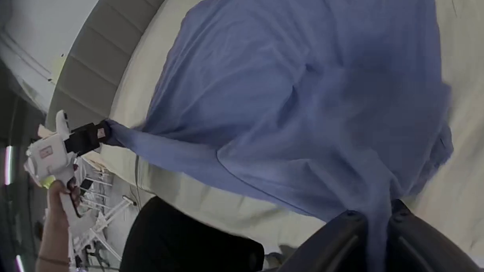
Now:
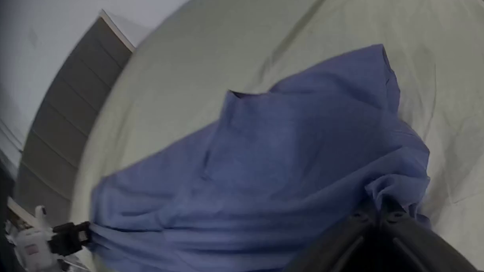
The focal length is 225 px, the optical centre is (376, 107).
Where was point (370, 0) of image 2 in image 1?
out of view
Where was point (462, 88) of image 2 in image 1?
out of view
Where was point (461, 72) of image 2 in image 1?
out of view
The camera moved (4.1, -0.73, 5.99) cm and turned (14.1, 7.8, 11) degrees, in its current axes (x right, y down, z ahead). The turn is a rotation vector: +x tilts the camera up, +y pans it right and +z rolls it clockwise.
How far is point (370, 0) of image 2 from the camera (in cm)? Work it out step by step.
In image 1: out of view, so can't triangulate
Depth by eye ≈ 28.5 cm
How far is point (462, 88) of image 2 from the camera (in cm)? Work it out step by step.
In image 1: out of view, so can't triangulate
Depth by eye ≈ 18.0 cm
